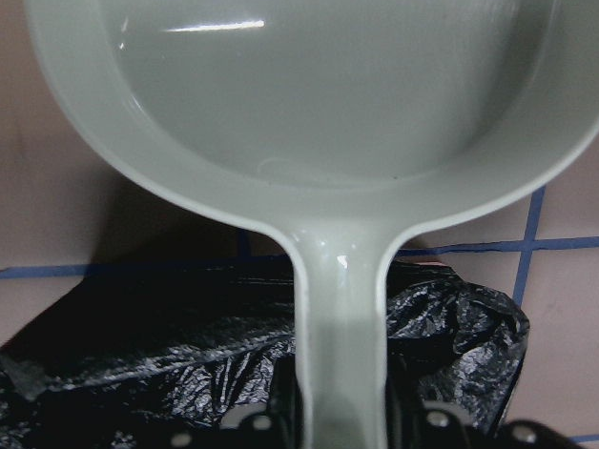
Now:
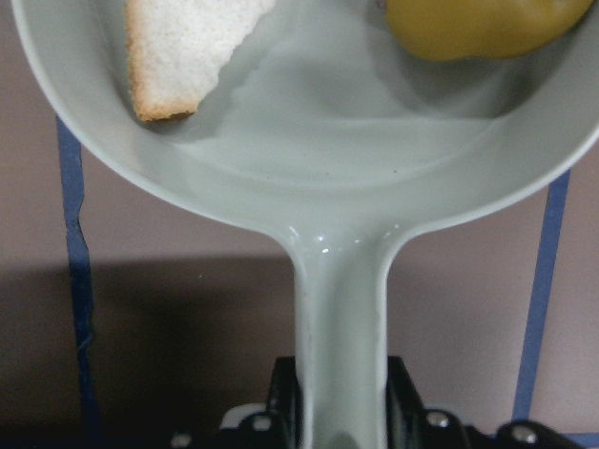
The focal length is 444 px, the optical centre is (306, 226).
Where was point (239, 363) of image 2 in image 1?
hidden
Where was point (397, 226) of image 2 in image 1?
moved
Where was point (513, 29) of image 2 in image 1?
out of view
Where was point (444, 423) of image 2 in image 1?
on the gripper
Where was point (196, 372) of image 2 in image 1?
hidden
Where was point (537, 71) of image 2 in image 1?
out of view
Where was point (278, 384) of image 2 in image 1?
on the gripper
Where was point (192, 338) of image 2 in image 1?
hidden
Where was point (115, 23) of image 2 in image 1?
out of view
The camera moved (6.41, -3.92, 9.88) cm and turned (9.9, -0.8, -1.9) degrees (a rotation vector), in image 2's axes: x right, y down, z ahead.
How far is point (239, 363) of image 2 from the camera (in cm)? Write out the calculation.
Same point in image 1: hidden, so can't triangulate
Depth ≈ 23.7 cm
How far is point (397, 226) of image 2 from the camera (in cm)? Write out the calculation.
Same point in image 1: it moved, so can't triangulate
Depth ≈ 14.6 cm
